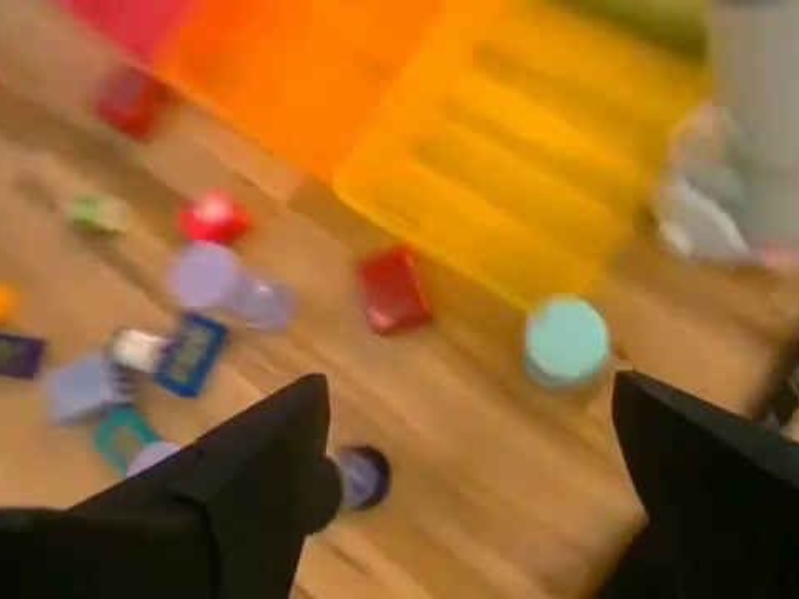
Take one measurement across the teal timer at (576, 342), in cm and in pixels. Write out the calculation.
Real size ~ 4.6 cm
Opposite edges: (525, 342), (610, 342)
Size in pixels = 610 - 525 = 85 px
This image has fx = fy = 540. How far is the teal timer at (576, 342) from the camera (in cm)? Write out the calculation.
Depth = focal length * real size / size in pixels = 540 * 4.6 / 85 = 29.2 cm
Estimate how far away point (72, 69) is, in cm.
51.8
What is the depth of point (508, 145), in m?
0.43
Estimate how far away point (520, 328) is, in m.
0.40
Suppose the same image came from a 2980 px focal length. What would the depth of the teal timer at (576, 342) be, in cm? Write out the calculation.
Depth = focal length * real size / size in pixels = 2980 * 4.6 / 85 = 161.3 cm
